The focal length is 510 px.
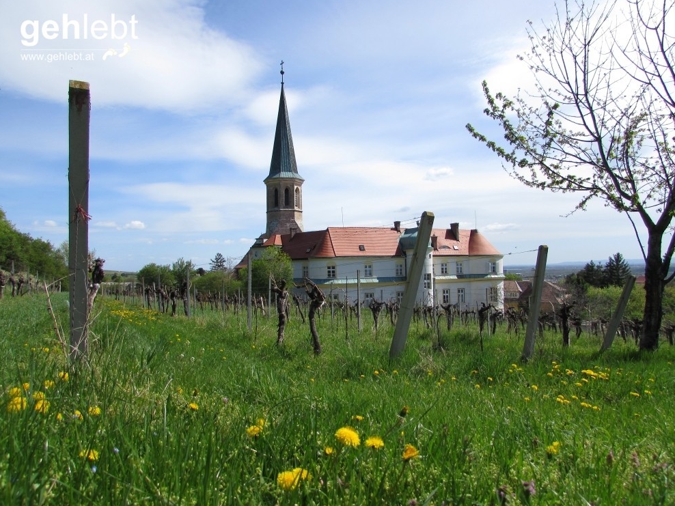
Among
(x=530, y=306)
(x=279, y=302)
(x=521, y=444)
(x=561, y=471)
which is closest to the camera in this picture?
(x=561, y=471)

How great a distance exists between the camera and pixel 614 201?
8.81m

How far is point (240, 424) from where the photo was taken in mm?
2403

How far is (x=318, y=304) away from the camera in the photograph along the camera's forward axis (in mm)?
9870

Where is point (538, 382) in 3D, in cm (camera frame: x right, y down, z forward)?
(218, 140, 554)

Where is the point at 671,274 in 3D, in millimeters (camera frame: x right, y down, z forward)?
(5732, 365, 8759)

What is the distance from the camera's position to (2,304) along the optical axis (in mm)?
16578

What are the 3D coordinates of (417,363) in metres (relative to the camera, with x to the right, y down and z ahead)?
(0.99, 1.38, 6.37)

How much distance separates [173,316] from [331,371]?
13.5 meters

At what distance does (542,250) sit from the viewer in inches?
318

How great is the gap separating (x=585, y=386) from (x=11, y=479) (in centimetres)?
507

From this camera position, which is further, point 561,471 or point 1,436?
point 561,471

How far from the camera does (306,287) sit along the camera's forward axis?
10362 mm

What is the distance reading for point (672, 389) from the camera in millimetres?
5302

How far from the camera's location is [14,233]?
186 ft

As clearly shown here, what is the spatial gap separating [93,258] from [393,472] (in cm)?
328

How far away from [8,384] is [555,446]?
2.65 meters

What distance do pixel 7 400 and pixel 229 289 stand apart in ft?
185

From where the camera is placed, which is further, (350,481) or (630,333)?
(630,333)

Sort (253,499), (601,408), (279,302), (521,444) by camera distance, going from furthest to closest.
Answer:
(279,302) > (601,408) > (521,444) > (253,499)

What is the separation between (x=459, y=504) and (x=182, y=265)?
5262cm

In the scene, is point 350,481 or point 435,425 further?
point 435,425

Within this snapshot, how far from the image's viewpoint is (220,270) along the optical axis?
68.4m
